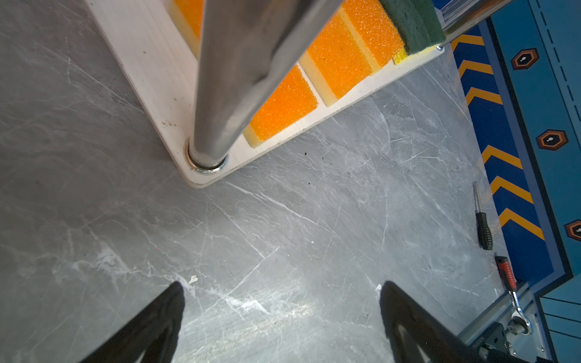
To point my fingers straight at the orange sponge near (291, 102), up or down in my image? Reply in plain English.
In image space, the end effector points at the orange sponge near (291, 102) after moving up.
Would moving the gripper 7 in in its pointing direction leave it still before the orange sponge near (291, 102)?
no
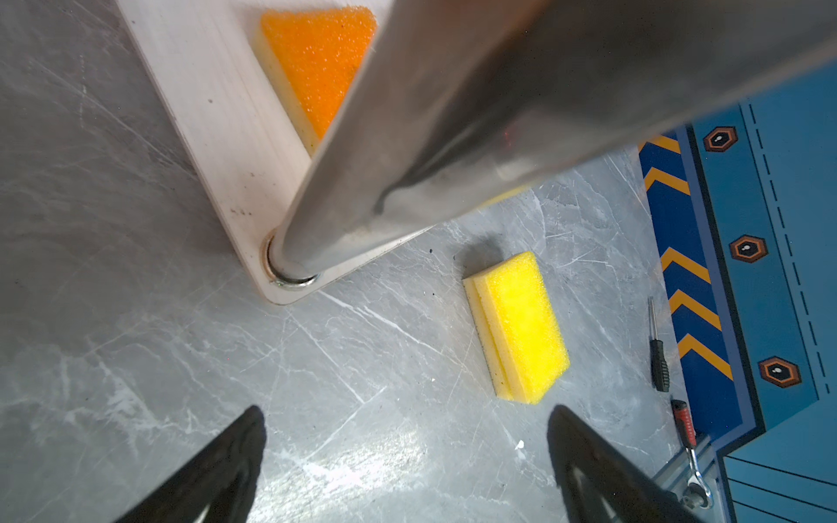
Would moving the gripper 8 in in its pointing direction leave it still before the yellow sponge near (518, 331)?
no
